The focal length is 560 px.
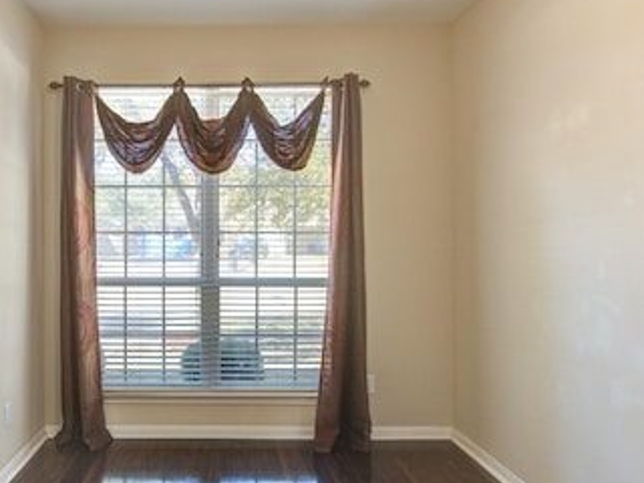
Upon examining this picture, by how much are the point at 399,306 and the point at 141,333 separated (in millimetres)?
1666

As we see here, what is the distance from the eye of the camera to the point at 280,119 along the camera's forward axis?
11.9 ft

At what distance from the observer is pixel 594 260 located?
2.54m

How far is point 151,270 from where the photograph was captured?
3476mm

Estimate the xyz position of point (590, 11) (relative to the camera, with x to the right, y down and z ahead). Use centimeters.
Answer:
(104, -93, 253)

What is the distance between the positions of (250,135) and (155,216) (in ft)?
2.62

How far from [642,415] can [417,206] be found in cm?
179

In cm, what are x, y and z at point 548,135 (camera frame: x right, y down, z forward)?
(99, -48, 283)

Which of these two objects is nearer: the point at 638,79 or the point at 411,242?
the point at 638,79

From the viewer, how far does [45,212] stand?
10.8 ft

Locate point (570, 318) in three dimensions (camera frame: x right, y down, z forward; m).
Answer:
(1.03, 0.34, 2.70)

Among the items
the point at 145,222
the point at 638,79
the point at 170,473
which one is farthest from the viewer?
the point at 145,222

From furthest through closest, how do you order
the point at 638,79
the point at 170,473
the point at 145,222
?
1. the point at 145,222
2. the point at 170,473
3. the point at 638,79

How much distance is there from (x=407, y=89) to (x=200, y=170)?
1.42 metres

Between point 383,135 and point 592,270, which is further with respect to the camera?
point 383,135

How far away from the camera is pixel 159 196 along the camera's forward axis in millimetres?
3475

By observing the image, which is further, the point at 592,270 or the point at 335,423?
the point at 335,423

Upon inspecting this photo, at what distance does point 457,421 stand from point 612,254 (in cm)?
175

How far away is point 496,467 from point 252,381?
1.43 meters

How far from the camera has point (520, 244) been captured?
10.2 feet

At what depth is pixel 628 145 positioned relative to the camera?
2329mm

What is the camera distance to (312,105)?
354 cm

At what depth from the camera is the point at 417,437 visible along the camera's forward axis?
12.3ft
